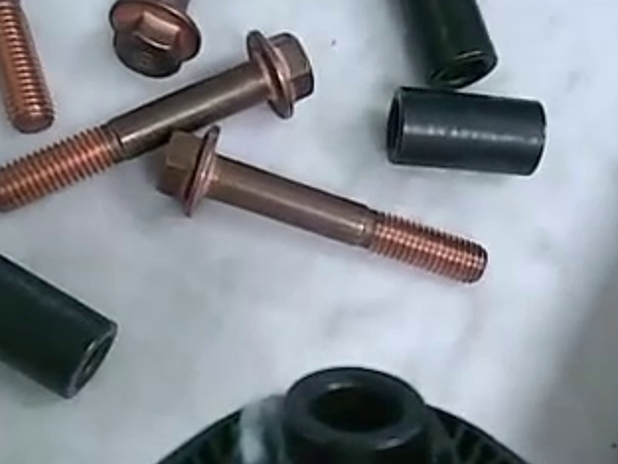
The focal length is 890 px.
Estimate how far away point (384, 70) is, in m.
0.224
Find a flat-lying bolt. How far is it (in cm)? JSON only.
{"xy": [273, 76], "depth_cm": 20.6}
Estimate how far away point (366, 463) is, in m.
0.113
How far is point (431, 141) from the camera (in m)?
0.208
